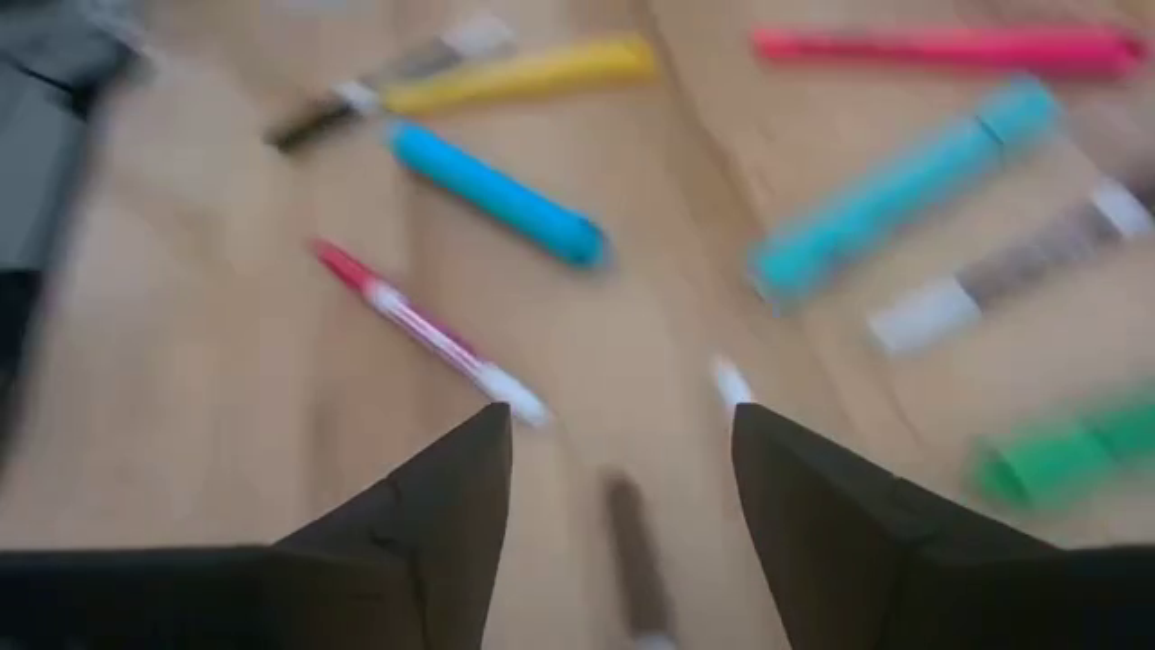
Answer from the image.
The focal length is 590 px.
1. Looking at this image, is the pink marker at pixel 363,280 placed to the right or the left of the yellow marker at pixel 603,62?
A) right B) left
B)
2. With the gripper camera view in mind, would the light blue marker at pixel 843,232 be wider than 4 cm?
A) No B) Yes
A)
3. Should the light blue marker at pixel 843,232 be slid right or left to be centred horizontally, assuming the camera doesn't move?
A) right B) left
B)
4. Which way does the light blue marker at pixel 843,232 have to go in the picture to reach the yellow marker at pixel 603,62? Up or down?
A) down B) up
B)
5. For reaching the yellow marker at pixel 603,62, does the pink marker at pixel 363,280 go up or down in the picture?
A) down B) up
B)
